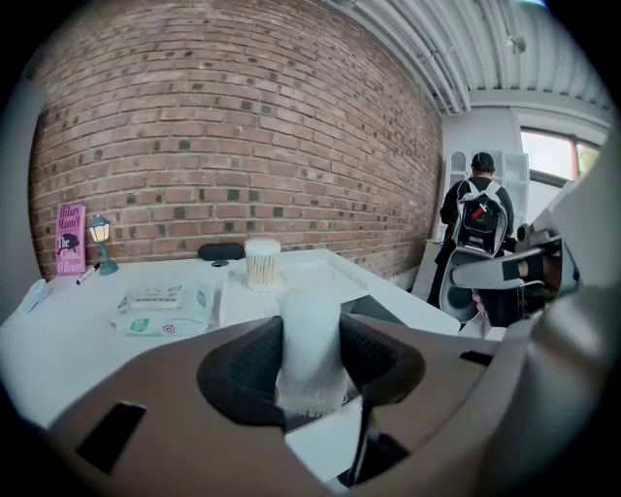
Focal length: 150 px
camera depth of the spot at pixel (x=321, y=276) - 29.0 cm
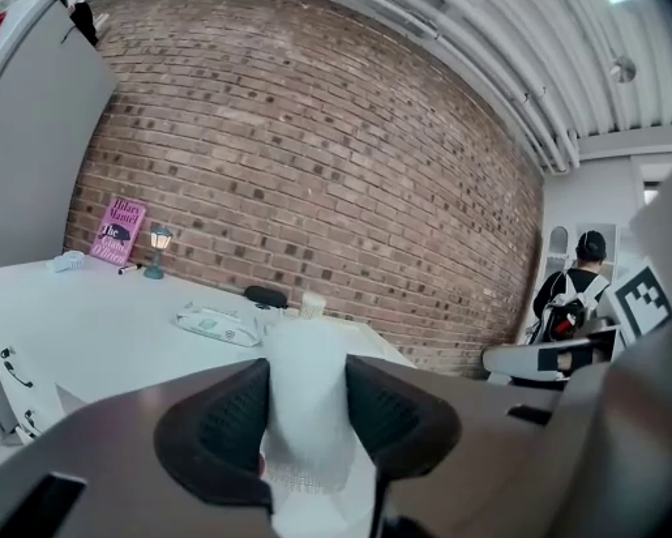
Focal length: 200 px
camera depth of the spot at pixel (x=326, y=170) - 76.9 cm
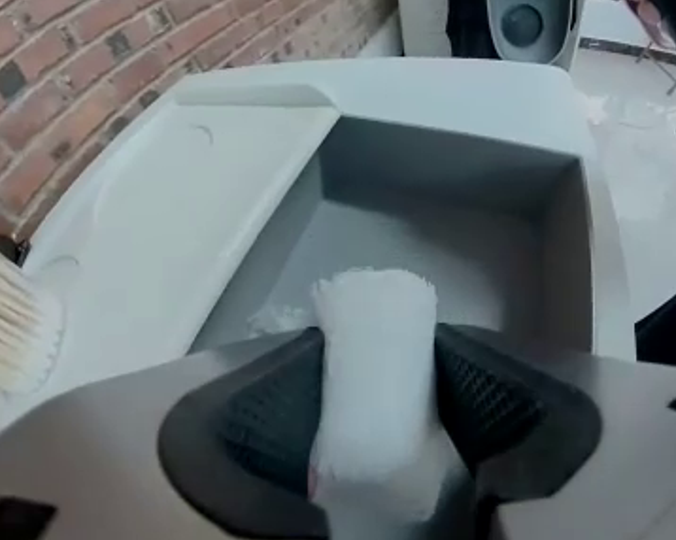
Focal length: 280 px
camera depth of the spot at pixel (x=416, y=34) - 119.0 cm
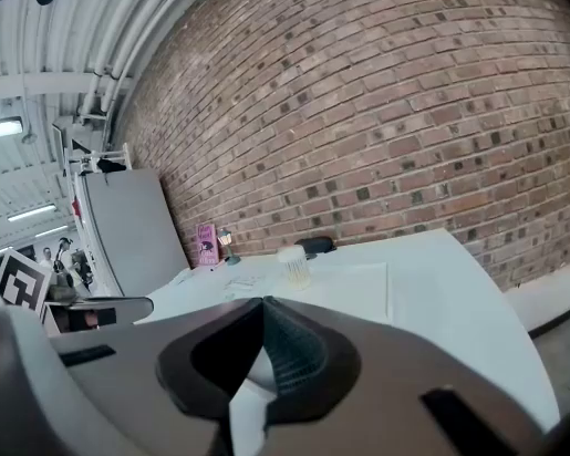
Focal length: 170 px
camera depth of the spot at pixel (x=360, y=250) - 55.7 cm
